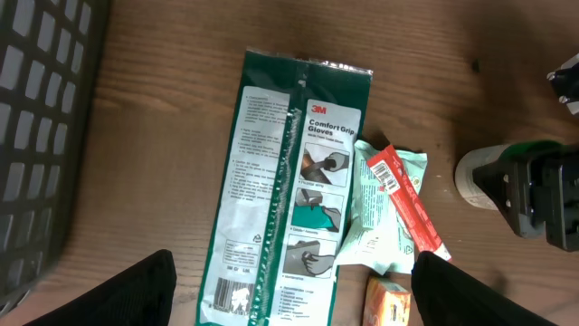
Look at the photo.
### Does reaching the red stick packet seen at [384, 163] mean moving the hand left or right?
right

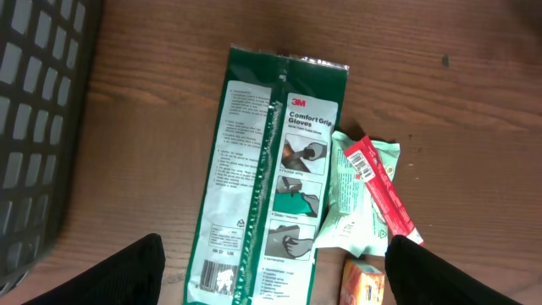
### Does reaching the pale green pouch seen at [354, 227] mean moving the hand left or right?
right

